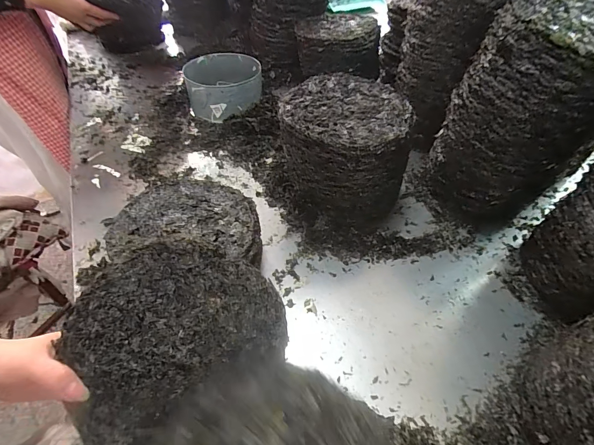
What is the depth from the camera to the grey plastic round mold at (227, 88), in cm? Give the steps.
Edges: (183, 78), (262, 78)
Real size across the view ≈ 19.3 cm
Size in the image = 262 − 183 = 79 px
Focal length ≈ 330 px
Distance from the camera = focal length × real size / size in the image = 330 × 19.3 / 79 = 80.6 cm
